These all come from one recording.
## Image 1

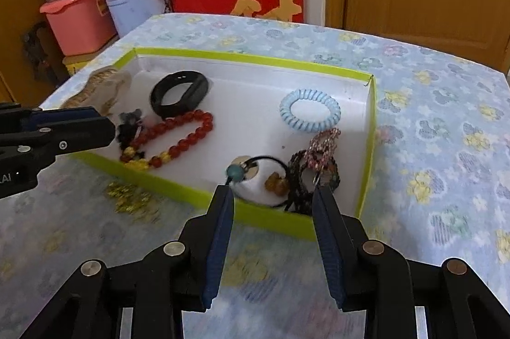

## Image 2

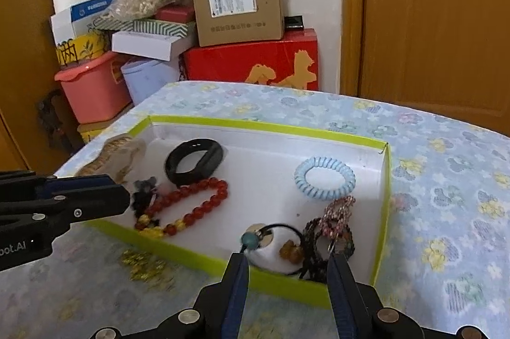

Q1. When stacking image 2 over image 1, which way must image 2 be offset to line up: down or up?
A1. up

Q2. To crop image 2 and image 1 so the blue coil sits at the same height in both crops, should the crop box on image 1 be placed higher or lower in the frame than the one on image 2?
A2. higher

